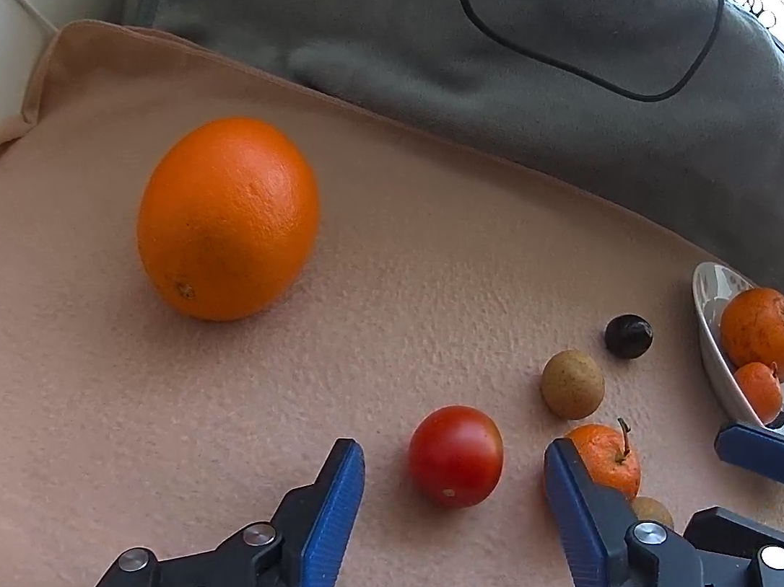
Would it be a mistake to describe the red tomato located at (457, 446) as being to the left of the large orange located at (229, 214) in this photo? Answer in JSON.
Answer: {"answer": "yes"}
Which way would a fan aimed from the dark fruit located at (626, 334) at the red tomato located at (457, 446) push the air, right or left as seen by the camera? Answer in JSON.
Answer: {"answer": "left"}
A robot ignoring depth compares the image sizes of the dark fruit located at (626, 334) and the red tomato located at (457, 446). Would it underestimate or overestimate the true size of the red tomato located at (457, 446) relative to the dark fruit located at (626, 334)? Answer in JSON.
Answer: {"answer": "overestimate"}
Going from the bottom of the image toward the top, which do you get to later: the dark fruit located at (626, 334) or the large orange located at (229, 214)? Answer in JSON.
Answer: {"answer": "the large orange"}
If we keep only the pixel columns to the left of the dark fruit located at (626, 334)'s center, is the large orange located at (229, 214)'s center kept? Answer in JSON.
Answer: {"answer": "yes"}
